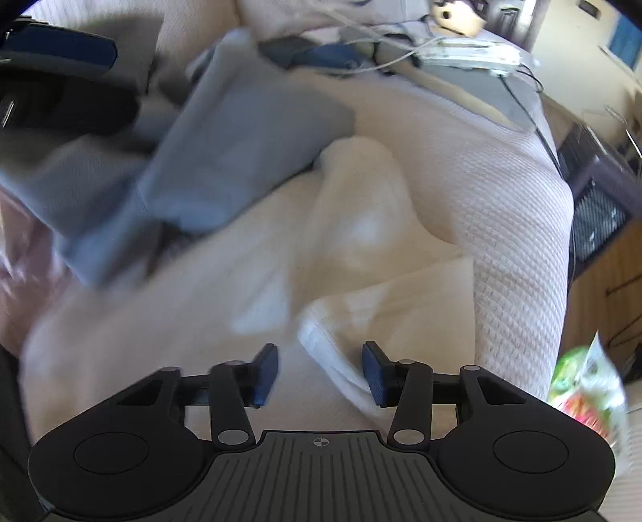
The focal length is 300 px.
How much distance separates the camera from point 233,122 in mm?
179

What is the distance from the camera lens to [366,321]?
163mm

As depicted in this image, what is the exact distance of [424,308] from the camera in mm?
176

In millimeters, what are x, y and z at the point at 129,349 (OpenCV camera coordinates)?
(-117, 43, 150)

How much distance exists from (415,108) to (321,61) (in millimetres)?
194

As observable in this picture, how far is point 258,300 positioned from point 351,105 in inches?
11.00

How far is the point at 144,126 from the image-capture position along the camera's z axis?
5.72 inches

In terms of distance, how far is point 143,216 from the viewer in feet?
0.54

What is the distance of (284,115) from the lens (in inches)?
8.05

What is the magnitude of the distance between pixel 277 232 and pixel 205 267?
0.05m

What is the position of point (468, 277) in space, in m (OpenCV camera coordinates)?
(0.101, -0.001, 0.191)

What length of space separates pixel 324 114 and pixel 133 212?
0.557 ft

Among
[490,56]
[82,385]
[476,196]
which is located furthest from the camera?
[490,56]

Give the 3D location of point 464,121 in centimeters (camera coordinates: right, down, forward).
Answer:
(20.1, -22.2, 35.0)

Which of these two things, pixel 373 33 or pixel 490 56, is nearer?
pixel 490 56

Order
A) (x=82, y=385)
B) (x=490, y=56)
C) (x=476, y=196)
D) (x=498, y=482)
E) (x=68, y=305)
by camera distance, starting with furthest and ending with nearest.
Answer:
1. (x=490, y=56)
2. (x=476, y=196)
3. (x=68, y=305)
4. (x=82, y=385)
5. (x=498, y=482)

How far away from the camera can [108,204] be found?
14.4cm

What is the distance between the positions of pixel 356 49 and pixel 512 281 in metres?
0.46

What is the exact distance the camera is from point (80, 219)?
132 mm

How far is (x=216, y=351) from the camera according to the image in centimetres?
17.3

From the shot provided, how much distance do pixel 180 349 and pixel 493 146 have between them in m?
0.39

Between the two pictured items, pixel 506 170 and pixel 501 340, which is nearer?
pixel 501 340

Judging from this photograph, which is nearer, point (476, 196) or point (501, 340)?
point (501, 340)
